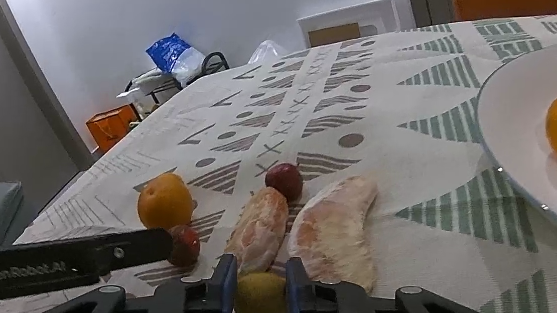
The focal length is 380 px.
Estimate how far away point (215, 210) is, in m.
0.271
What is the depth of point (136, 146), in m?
0.448
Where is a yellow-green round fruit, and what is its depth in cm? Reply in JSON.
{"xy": [260, 303], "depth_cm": 12.4}
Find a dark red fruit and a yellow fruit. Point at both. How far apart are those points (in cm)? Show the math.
Dark red fruit: pixel (282, 176), depth ≈ 23.8 cm
Yellow fruit: pixel (165, 199), depth ≈ 24.8 cm
Gap across the image ≈ 8.0 cm
Depth gap = 24.8 − 23.8 = 1.0 cm
Straight-line distance = √(gap across the image² + depth gap²) = √(8.0² + 1.0²) = 8.1 cm
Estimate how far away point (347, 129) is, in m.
0.276
